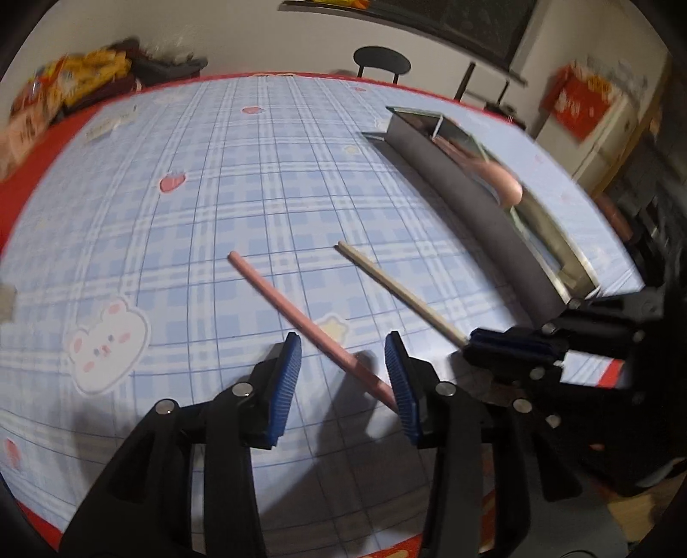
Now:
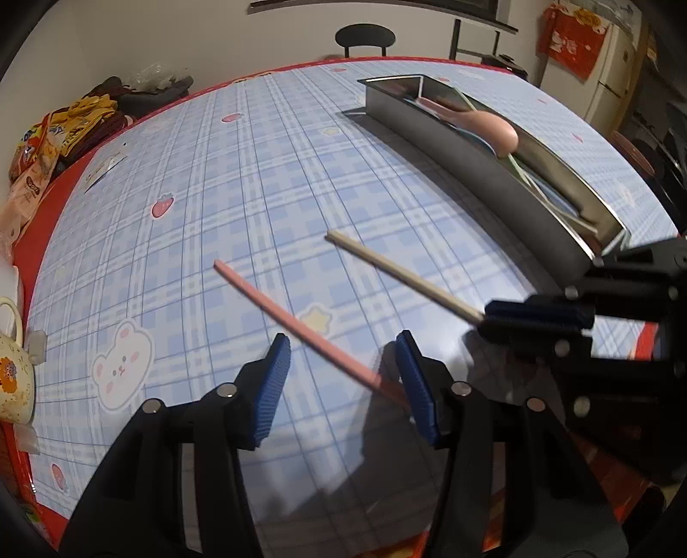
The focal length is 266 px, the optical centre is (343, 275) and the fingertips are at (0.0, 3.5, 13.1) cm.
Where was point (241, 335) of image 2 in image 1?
[255, 333]
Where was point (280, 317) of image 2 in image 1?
[298, 321]
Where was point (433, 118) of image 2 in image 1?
[450, 160]
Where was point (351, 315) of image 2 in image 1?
[365, 330]
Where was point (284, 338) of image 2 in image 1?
[296, 337]
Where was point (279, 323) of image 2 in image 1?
[296, 327]
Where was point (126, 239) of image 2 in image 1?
[126, 207]
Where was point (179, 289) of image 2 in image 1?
[185, 273]
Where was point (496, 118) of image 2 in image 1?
[505, 172]
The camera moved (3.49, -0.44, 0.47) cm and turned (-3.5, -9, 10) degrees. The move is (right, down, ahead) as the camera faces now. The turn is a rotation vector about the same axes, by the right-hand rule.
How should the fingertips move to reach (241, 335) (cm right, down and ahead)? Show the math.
Match in image 1: (255, 333)
Lens distortion: small
With the camera's turn undone = (255, 333) rotated by (3.5, 9, -10) degrees = (309, 325)
Disparity in x = 309 - 241 = 68 px
Pixels from centre = 309 - 343 = -34 px
Depth = (focal length × move right - pixels from centre × move ahead) / disparity = (266 × 3.49 - (-34) × 0.47) / 68 = (928.34 - (-15.98)) / 68 = 944.32 / 68 = 13.9 cm
Right of the camera ≈ -5.8 cm
Down from the camera ≈ 3.3 cm
From the fingertips = (right, down, depth) - fingertips = (-5.8, 3.3, 13.9) - (0.0, 3.5, 13.1) = (-5.8, -0.2, 0.8) cm
Between the fingers? no
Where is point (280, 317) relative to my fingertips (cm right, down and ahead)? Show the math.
Match in image 1: (298, 321)
Lens distortion: small
With the camera's turn undone = (298, 321) rotated by (3.5, 9, -10) degrees = (347, 307)
Disparity in x = 347 - 280 = 67 px
Pixels from centre = 347 - 343 = 4 px
Depth = (focal length × move right - pixels from centre × move ahead) / disparity = (266 × 3.49 - 4 × 0.47) / 67 = (928.34 - 1.88) / 67 = 926.46 / 67 = 13.8 cm
Right of the camera ≈ -3.4 cm
Down from the camera ≈ 2.3 cm
From the fingertips = (right, down, depth) - fingertips = (-3.4, 2.3, 13.8) - (0.0, 3.5, 13.1) = (-3.4, -1.2, 0.7) cm
Between the fingers? maybe
